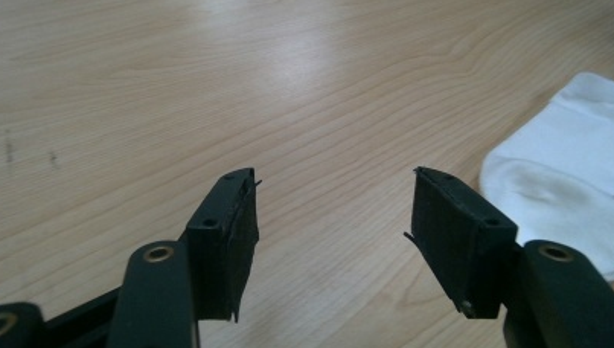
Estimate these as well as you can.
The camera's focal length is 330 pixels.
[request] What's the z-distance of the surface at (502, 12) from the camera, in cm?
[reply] 32.3 cm
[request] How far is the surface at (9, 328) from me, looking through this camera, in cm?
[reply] 5.0 cm
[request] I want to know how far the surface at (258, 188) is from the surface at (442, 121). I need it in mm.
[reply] 131 mm
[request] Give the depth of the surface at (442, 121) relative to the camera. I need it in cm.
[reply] 22.2 cm
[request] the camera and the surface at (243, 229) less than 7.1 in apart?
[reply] yes
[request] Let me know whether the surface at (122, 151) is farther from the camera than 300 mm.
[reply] no
